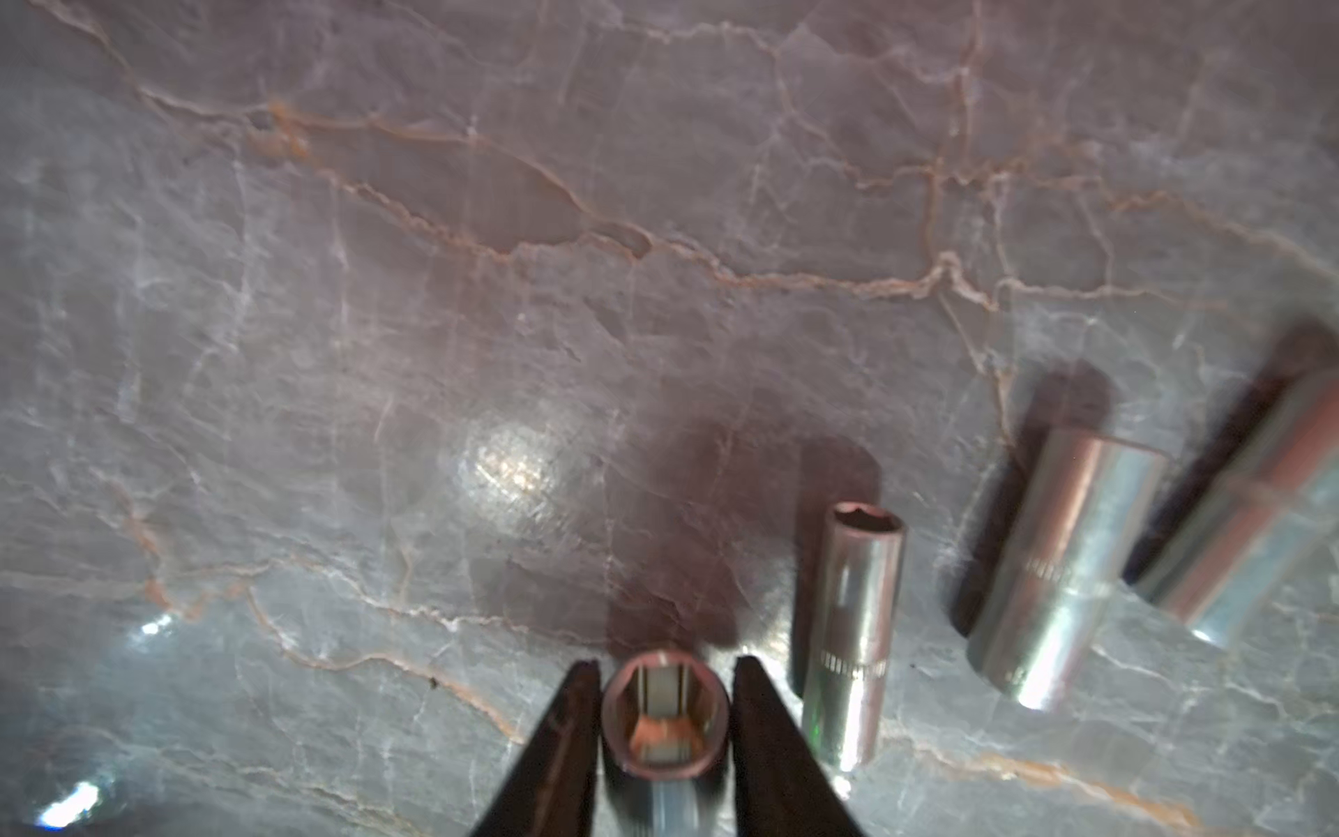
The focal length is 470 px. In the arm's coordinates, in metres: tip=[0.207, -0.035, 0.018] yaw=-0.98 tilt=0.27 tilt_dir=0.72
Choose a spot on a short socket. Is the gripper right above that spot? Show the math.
Short socket: pixel (862, 533)
Where the gripper would land: (665, 680)
Offset right in the image ≈ 0.036 m
Offset up in the image ≈ 0.032 m
Image right, in the arm's axes = (cos(yaw), sin(yaw)) = (cos(-0.98), sin(-0.98)) = (0.557, -0.830)
Image up, in the arm's axes = (-sin(yaw), cos(yaw)) = (0.830, 0.557)
Move = offset right * image right + offset up * image up = 0.036 * (0.557, -0.830) + 0.032 * (0.830, 0.557) = (0.047, -0.012) m
Goal = tip + move = (0.207, -0.035) + (0.047, -0.012) = (0.254, -0.047) m
Distance to move = sqrt(0.047^2 + (-0.012)^2) = 0.049 m
Lined up (within 0.02 m)? 0.049 >= 0.02, so no
